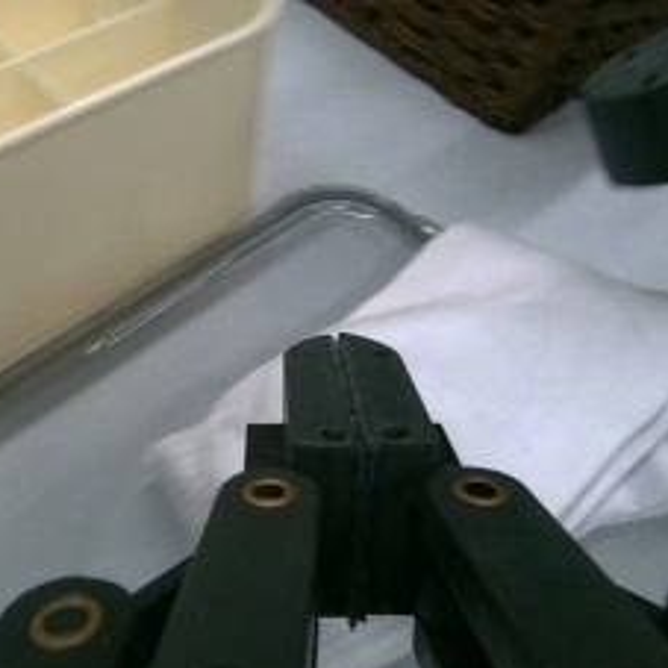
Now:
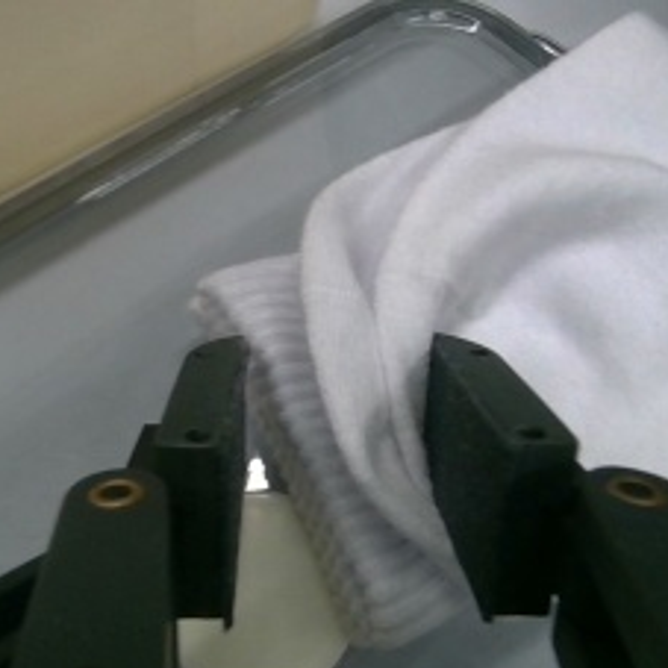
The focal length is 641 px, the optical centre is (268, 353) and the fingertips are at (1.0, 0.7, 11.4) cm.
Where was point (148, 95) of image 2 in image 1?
[117, 283]
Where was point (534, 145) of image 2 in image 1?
[415, 311]
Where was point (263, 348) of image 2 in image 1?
[198, 494]
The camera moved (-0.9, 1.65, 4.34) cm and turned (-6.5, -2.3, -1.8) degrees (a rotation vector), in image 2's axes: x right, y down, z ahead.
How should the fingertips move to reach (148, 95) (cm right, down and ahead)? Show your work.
Same point in image 1: (117, 283)
Lens distortion: small
Corrected for the turn = (117, 283) rotated by (6.5, 2.3, 1.8) degrees = (145, 205)
Shift in y = 205 - 95 = 110 px
Pixels from centre = 205 - 353 = -148 px
Depth = (focal length * move down - pixels from centre * move ahead) / shift = (641 * 1.65 - (-148) * 4.34) / 110 = (1057.65 - (-642.32)) / 110 = 1699.97 / 110 = 15.5 cm
Right of the camera = (x - centre x) * depth / focal length = (148 - 268) * 15.5 / 641 = -2.9 cm
Down from the camera = (y - centre y) * depth / focal length = (95 - 353) * 15.5 / 641 = -6.2 cm
Offset = (right, down, depth) - fingertips = (-2.9, -6.2, 15.5) - (1.0, 0.7, 11.4) = (-3.9, -6.9, 4.1) cm
Would closing now pinch that exact spot? no
